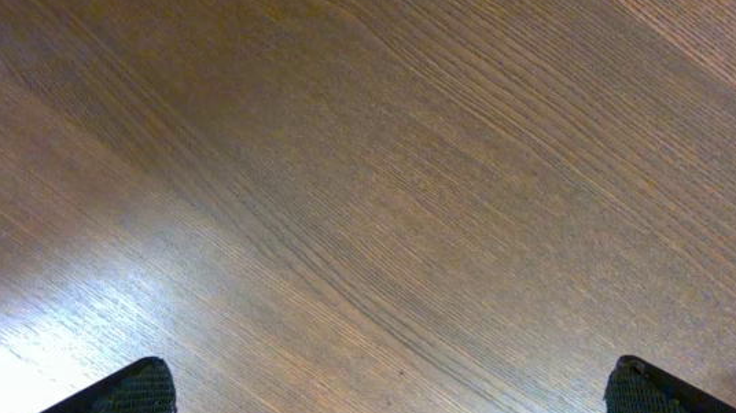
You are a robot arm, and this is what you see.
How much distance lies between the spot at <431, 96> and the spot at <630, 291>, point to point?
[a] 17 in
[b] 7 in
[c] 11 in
[b] 7 in

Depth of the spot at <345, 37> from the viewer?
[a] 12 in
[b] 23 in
[a] 12 in

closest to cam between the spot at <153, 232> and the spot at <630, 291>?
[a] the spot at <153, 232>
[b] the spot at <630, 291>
[b] the spot at <630, 291>

